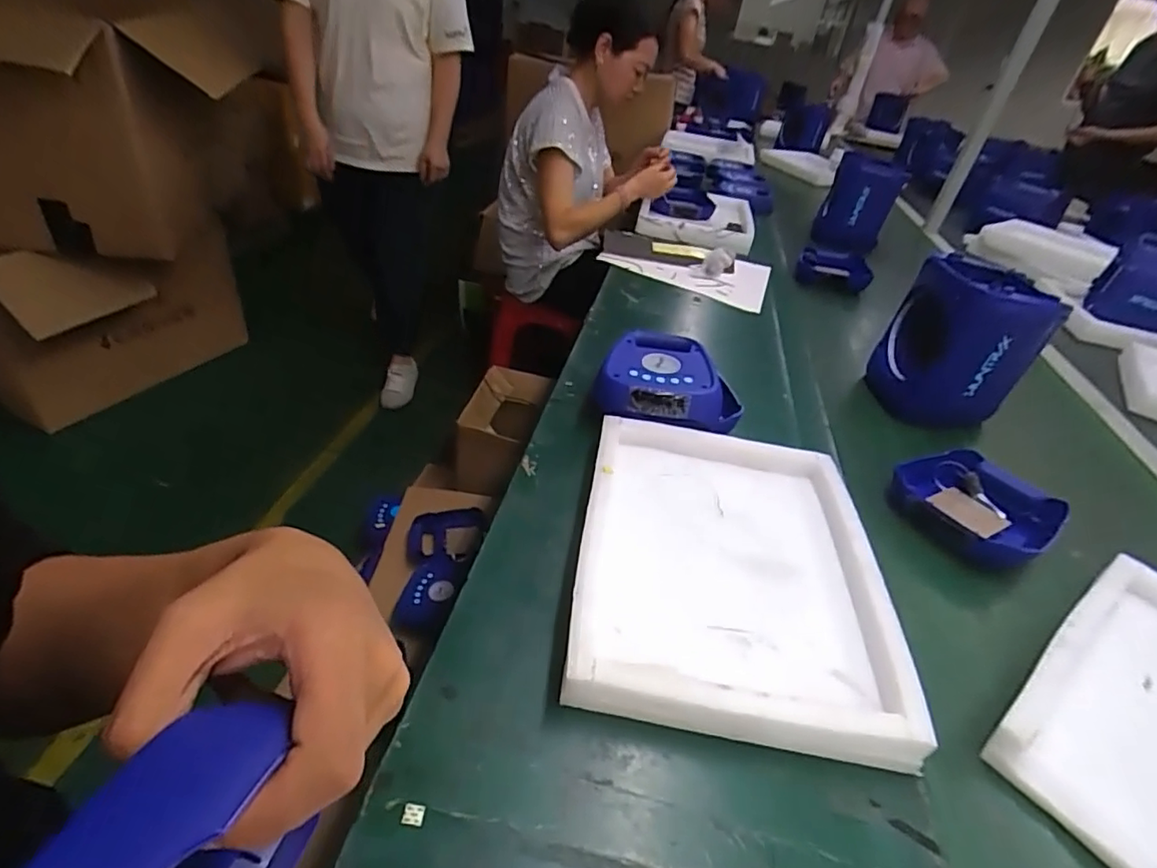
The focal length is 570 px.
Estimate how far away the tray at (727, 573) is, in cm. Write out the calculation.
Endpoints: (562, 674), (937, 744)
Actual span ~ 38.1 cm
Span in pixels = sqrt((937 - 562)**2 + (744 - 674)**2) = 381 px
Depth = focal length * actual span / span in pixels = 570 * 38.1 / 381 = 57.0 cm
